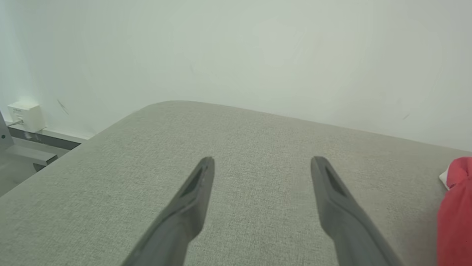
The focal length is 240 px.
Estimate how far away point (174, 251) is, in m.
0.069
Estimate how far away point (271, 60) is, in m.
0.617
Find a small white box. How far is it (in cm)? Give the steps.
Location: (24, 110)
Opposite edges: (22, 102), (31, 132)
Span in the image = √((31 - 22)² + (132 - 102)²) = 31 px
Physical span ≈ 10.1 cm
Depth = focal length × physical span / span in the image = 240 × 10.1 / 31 = 78.2 cm
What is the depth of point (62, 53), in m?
0.690
